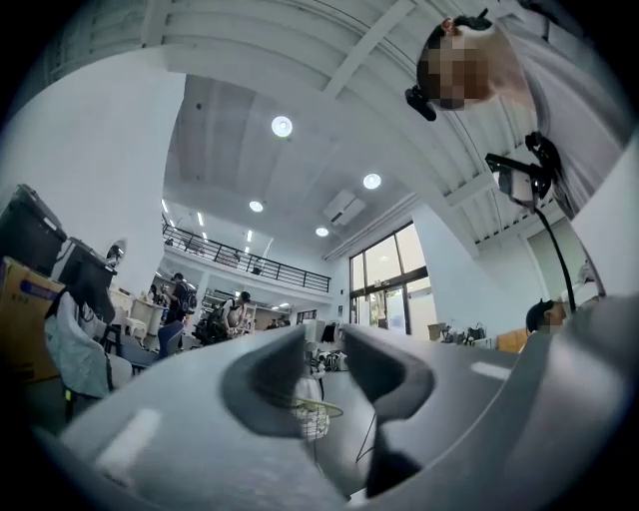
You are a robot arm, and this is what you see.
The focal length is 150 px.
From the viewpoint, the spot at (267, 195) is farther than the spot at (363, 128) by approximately 445 centimeters.
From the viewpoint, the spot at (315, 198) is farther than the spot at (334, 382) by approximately 303 centimeters.
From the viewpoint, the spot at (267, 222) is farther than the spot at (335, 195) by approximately 96 centimeters.
